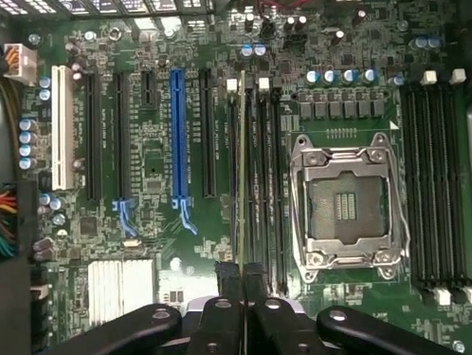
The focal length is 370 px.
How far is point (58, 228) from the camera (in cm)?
26.6
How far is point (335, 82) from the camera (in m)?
0.270
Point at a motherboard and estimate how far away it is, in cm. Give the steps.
Position in the image: (293, 141)
Endpoints: (40, 200), (469, 169)
Apparent span = sqrt((469 - 40)^2 + (200 - 169)^2) = 430 px
Real span: about 30.5 cm
Distance = focal length * real span / apparent span = 370 * 30.5 / 430 = 26.2 cm
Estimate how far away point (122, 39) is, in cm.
27.4
